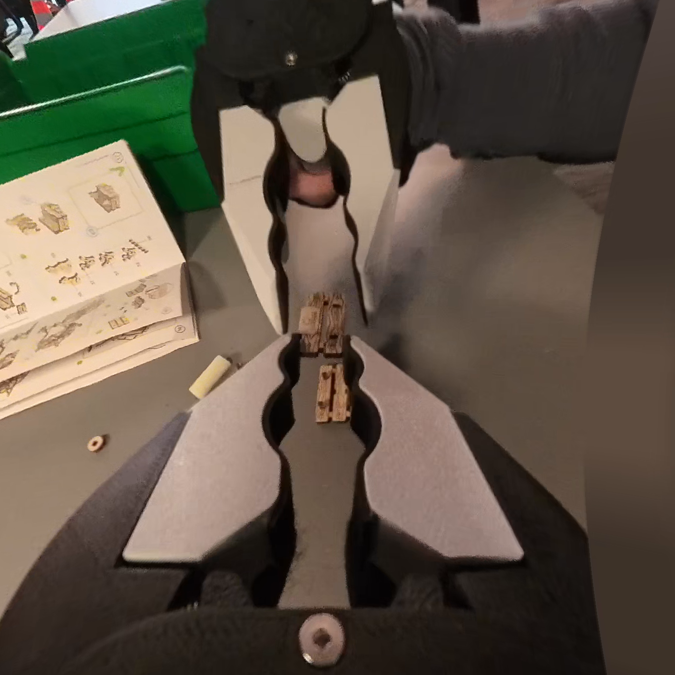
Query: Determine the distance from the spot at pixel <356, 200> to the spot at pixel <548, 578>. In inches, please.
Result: 5.9 in
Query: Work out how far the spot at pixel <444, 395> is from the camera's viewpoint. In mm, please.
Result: 192 mm
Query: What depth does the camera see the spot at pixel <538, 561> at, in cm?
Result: 6.1 cm
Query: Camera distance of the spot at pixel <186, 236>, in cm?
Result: 33.0 cm
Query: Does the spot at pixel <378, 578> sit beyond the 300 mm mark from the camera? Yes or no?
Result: No
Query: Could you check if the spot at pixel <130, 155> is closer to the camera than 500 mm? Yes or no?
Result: Yes
